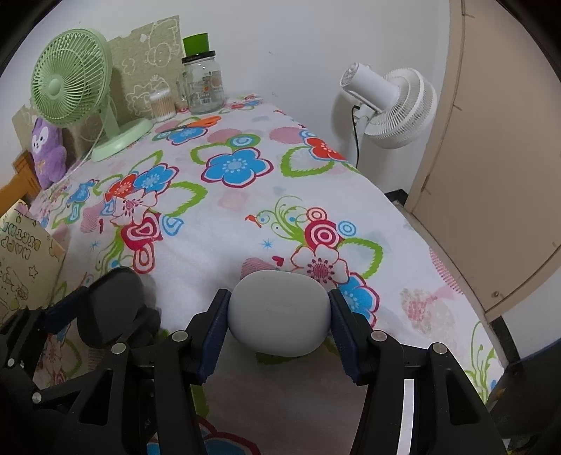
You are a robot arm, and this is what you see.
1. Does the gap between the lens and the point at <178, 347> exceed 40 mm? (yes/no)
Yes.
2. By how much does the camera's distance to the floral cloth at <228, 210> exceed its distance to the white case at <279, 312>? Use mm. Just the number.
84
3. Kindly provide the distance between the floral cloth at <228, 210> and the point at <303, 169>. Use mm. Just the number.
92
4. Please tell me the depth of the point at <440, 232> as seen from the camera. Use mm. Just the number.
972
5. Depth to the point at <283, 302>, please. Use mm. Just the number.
105
